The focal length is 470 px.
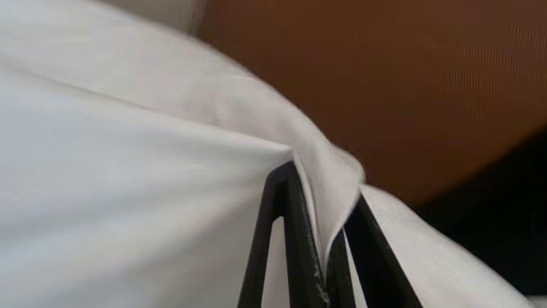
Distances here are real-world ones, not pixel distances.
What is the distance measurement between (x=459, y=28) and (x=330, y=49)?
0.11 meters

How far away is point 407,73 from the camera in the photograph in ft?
1.50

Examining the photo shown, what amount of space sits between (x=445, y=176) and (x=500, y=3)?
0.784 feet

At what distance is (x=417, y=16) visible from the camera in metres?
0.41

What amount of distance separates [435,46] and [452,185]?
22.4 centimetres

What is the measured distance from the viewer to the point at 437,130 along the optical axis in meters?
0.51

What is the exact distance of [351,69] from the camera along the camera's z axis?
0.46m

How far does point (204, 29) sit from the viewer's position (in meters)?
0.45

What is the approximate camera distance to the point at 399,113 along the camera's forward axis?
0.50m

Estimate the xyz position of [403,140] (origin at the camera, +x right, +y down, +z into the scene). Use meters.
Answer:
(0.147, -0.015, 0.532)

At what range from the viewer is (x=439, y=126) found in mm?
508

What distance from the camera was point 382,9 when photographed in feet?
1.32

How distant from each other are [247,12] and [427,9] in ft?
0.50

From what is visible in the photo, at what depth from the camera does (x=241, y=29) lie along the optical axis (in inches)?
17.34

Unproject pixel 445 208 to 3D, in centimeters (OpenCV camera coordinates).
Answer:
(22.7, 7.2, 61.0)

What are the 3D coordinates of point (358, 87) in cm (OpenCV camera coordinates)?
(8.5, -6.5, 47.5)
